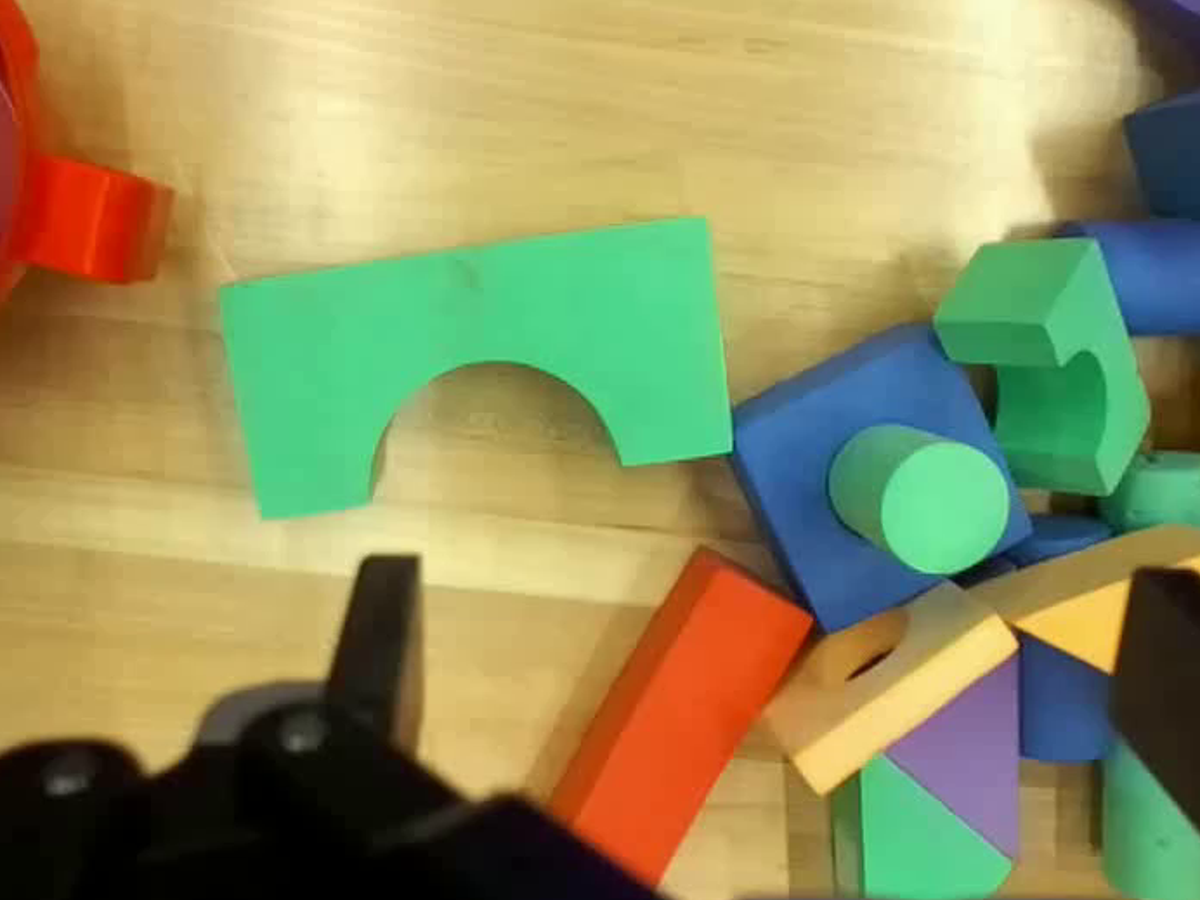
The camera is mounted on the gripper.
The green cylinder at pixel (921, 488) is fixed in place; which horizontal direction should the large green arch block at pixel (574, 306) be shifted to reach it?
right

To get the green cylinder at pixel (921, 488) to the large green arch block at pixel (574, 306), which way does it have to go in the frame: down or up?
up

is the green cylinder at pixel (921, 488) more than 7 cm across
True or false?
false

